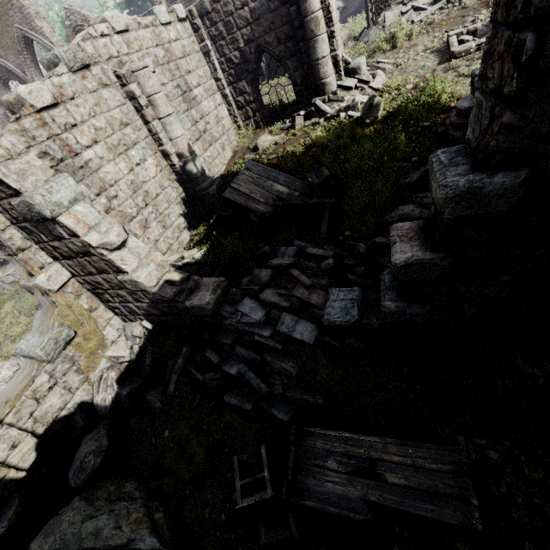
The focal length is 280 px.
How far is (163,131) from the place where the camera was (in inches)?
335

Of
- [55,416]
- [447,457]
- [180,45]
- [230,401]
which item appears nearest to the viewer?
[447,457]

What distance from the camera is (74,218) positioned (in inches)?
198

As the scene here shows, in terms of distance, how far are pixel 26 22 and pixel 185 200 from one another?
65.4 ft

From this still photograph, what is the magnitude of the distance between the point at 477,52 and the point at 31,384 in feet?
49.0

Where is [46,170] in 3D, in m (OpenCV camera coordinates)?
(-4.12, -1.88, 4.96)

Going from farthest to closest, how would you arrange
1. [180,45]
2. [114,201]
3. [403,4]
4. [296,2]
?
1. [403,4]
2. [180,45]
3. [296,2]
4. [114,201]

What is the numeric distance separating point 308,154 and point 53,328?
28.8 feet

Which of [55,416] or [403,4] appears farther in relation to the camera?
[403,4]

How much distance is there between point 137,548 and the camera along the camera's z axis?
4207 millimetres

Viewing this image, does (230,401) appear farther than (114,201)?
No

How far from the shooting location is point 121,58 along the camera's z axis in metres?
7.66

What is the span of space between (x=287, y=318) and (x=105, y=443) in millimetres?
4730

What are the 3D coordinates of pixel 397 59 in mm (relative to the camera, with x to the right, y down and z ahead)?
(4808, -8452, 10797)

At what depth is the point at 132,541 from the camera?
4238mm

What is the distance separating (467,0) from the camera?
11031 mm

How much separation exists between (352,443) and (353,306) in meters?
2.10

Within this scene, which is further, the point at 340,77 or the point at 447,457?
the point at 340,77

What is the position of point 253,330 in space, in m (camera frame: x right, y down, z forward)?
(-0.42, 1.10, 5.45)

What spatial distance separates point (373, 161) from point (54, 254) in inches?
311

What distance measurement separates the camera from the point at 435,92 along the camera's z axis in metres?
7.89

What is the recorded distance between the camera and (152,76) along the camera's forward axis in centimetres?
788

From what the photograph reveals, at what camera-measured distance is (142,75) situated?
7.66m
